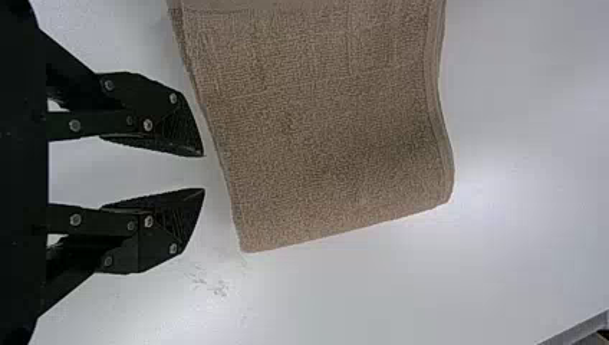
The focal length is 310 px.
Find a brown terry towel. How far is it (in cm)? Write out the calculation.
Position in the image: (313, 69)
Endpoints: (209, 126), (441, 113)
Size in pixels = sqrt((441 - 209)**2 + (126 - 113)**2) = 232 px
Actual size ~ 17.3 cm
Depth = focal length * actual size / size in pixels = 310 * 17.3 / 232 = 23.1 cm
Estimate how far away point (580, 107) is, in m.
0.31
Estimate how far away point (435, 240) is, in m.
0.32
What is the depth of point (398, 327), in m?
0.35
